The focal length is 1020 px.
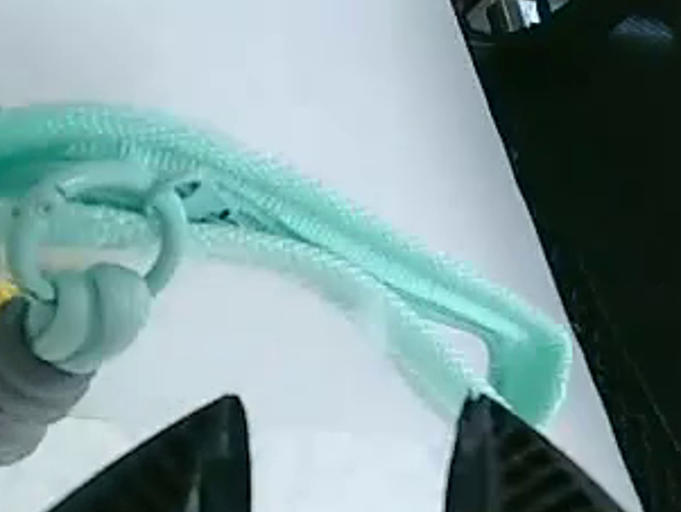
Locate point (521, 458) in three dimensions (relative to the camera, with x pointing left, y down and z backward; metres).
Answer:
(-0.022, 0.025, -0.125)

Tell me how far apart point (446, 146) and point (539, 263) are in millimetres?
81

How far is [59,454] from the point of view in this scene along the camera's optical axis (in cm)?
34.9

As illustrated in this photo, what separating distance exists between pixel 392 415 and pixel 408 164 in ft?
0.439

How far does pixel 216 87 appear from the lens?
1.490 feet

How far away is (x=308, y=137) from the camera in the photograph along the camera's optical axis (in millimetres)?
479

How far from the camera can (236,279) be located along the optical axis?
42.5 cm

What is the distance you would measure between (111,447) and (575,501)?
27.2 cm

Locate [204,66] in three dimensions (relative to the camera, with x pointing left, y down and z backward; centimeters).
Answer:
(6.0, -8.3, -45.5)

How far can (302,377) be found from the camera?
0.427 metres

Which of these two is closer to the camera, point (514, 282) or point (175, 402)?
point (175, 402)

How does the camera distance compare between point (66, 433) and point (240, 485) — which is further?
point (66, 433)

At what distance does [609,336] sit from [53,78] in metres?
0.450

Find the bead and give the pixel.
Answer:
(10,406)

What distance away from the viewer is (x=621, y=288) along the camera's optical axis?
0.709 meters

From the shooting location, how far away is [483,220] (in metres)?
0.533

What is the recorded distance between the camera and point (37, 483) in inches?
13.37
